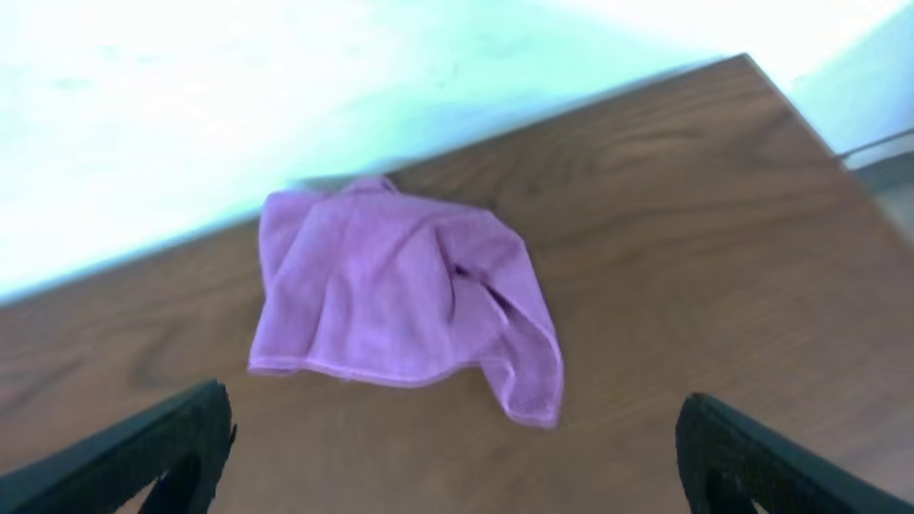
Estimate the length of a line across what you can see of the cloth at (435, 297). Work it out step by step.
Actual size: about 20.9 cm
Endpoints: (261, 264), (550, 319)
Apparent size = sqrt((550 - 261)^2 + (319 - 264)^2) = 294 px
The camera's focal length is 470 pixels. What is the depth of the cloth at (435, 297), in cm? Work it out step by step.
Depth = focal length * actual size / apparent size = 470 * 20.9 / 294 = 33.4 cm
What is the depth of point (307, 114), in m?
0.327
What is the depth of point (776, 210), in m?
0.349
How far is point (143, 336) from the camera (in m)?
0.343
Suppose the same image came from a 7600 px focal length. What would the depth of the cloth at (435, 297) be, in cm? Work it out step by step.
Depth = focal length * actual size / apparent size = 7600 * 20.9 / 294 = 540.3 cm
